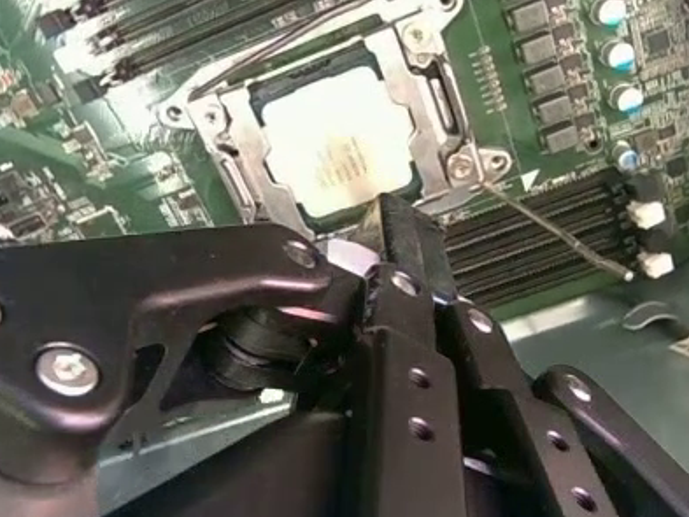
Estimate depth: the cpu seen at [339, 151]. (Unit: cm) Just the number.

23.0

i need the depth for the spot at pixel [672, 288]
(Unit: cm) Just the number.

25.2

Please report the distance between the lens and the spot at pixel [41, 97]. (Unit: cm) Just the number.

23.0

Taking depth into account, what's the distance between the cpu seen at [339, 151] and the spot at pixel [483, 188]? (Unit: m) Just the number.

0.052

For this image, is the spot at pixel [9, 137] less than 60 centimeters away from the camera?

yes

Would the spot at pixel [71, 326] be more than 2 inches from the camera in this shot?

yes

